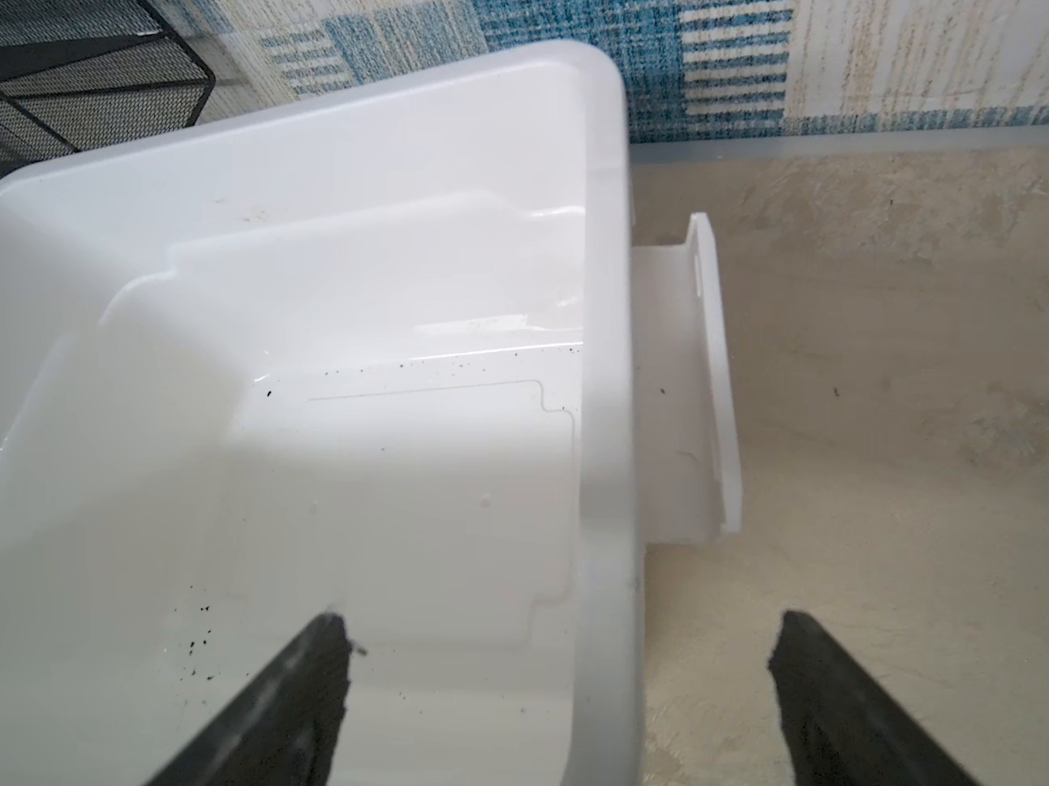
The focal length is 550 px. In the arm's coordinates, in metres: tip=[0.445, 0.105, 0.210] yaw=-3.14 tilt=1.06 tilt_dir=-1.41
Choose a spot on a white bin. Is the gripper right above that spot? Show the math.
White bin: at (242, 384)
Spot straight below the gripper: (583, 662)
Gap right in the image ≈ -0.284 m
Gap up in the image ≈ 0.182 m
Image right, in the arm's axes = (cos(yaw), sin(yaw)) = (cos(-3.14), sin(-3.14)) = (-1.000, -0.002)
Image up, in the arm's axes = (-sin(yaw), cos(yaw)) = (0.002, -1.000)
Move = gap right · image right + gap up · image up = -0.284 · (-1.000, -0.002) + 0.182 · (0.002, -1.000) = (0.284, -0.181) m
Target = tip + move = (0.445, 0.105) + (0.284, -0.181) = (0.729, -0.076) m
Length of the move = √(0.284² + (-0.181)²) = 0.337 m
Lined up (within 0.02 m)? 0.337 ≥ 0.02, so no
